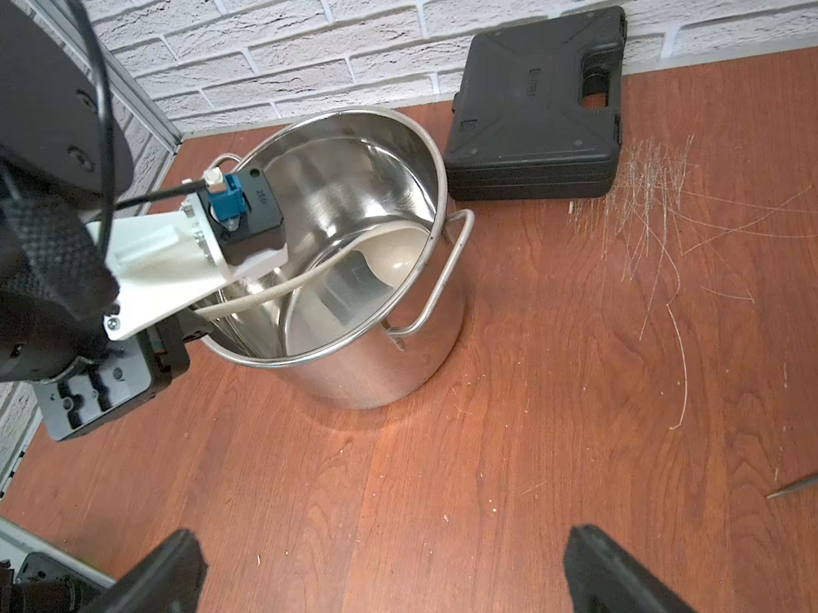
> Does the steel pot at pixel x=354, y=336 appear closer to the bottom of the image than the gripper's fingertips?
no
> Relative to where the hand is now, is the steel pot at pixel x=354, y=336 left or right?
left
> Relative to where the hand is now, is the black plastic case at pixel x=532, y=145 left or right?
right
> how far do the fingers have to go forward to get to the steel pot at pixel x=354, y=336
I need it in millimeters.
185 millimeters
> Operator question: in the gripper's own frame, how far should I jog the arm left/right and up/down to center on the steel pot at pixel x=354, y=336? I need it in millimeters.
left: 26 millimeters, down: 37 millimeters
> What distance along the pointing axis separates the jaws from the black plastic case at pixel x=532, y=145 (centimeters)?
40.7 centimeters
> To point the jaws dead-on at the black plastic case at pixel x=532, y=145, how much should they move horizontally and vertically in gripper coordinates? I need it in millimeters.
right: 157 millimeters, up: 74 millimeters
